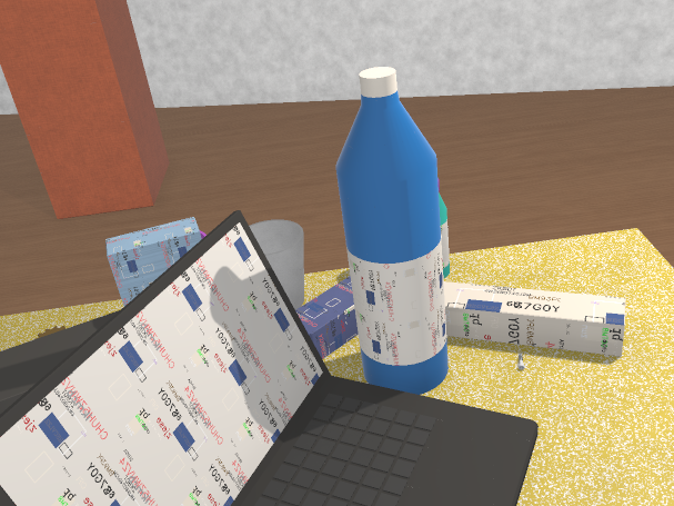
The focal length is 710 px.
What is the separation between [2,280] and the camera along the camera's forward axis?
2.48 meters

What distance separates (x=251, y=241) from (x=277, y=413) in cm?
15.9

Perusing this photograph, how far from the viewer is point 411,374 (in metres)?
0.68

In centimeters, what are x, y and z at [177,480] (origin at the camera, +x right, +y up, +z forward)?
(-12.3, -17.5, 54.3)

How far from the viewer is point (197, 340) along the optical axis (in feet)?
1.92

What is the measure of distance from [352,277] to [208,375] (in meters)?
0.16

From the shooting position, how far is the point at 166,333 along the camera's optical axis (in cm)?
56.0

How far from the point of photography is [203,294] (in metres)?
0.60

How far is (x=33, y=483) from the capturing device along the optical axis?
0.45m

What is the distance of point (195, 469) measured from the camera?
1.834 feet

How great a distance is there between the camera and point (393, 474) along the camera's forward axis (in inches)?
23.58

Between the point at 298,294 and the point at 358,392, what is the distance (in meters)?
0.18

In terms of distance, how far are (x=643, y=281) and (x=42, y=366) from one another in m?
0.67

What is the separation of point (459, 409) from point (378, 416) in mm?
75

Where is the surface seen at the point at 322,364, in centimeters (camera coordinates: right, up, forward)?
(-1.5, -11.2, 71.3)

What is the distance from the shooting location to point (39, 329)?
0.88 m

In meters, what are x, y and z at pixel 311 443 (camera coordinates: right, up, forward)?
(-0.023, -0.172, 0.640)

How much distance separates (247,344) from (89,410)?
16.8 cm
